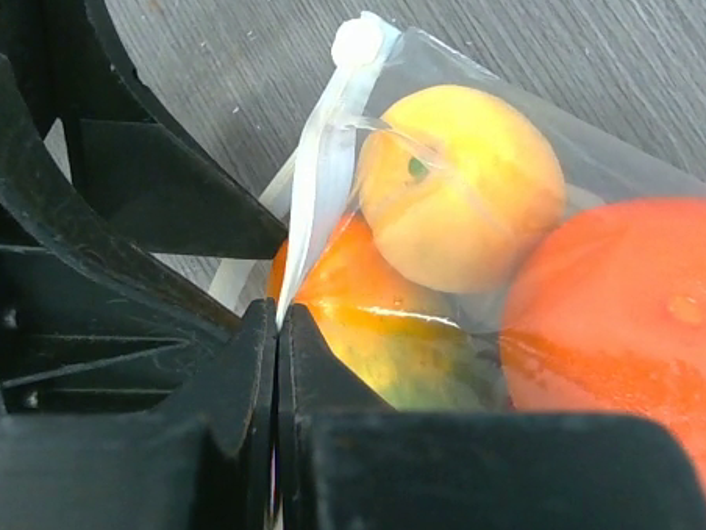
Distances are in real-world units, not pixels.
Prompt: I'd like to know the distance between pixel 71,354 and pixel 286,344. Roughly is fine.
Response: 0.07m

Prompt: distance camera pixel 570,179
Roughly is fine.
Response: 0.25m

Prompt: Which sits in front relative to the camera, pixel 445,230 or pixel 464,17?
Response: Pixel 445,230

